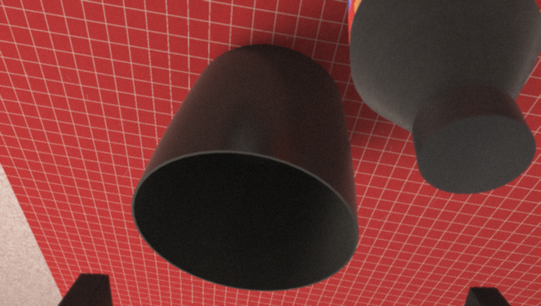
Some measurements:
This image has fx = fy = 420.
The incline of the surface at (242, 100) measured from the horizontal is 87 degrees.
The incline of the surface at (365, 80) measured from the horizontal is 60 degrees.
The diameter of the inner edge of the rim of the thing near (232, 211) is 5.1 inches.
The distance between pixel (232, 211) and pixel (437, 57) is 9.3 inches.
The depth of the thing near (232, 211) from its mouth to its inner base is 4.5 inches.
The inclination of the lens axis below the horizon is 46 degrees.
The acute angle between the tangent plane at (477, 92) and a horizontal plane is 90 degrees.
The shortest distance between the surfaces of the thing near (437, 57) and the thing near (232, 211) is 1.9 inches.
